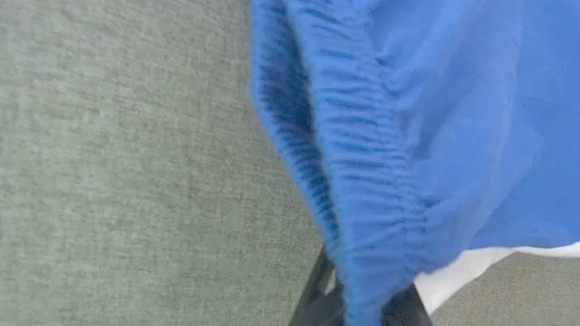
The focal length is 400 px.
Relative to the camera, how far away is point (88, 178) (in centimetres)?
11.9

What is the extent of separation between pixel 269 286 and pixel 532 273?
0.164 m

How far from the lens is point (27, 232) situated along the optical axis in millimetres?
112

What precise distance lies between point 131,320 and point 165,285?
0.041 feet

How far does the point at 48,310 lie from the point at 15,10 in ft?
0.245

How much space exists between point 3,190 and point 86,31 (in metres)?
0.045

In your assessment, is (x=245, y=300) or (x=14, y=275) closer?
(x=14, y=275)

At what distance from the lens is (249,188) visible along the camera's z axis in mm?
136

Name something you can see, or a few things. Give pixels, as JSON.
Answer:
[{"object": "gathered elastic waistband", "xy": [345, 146]}]

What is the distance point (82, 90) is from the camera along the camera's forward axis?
0.388 feet

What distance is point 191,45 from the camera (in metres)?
0.130

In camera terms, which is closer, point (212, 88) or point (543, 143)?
point (212, 88)

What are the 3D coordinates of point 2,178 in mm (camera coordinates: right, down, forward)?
(-69, 4, 111)

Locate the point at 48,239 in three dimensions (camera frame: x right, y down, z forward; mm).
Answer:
(-60, 20, 114)

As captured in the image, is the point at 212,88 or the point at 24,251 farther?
the point at 212,88

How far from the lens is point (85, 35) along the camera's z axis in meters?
0.119

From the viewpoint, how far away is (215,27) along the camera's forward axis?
13.3 cm

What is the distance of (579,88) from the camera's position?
210mm
